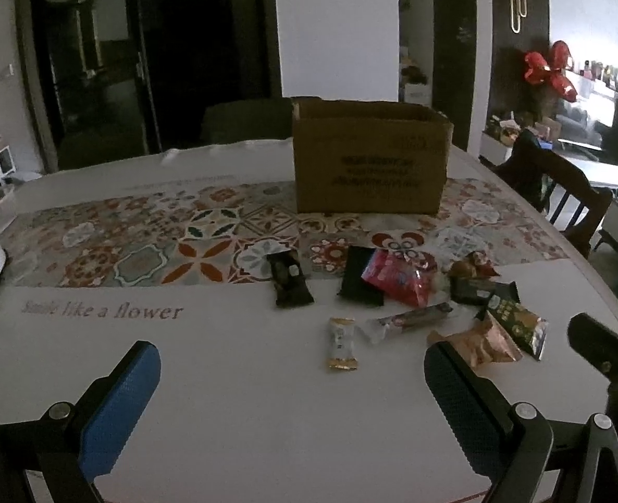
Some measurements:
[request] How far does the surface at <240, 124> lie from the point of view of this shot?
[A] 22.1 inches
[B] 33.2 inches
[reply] [B] 33.2 inches
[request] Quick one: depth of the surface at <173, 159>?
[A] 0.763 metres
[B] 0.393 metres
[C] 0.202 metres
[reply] [A] 0.763 metres
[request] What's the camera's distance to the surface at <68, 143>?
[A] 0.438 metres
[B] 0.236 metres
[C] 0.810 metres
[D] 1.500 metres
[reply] [C] 0.810 metres
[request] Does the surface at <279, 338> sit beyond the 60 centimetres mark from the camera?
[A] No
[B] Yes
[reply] [A] No
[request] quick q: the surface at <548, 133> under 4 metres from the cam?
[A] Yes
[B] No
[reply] [A] Yes
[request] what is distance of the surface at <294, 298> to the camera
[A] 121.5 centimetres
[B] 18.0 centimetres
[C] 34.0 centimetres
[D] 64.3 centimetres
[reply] [C] 34.0 centimetres
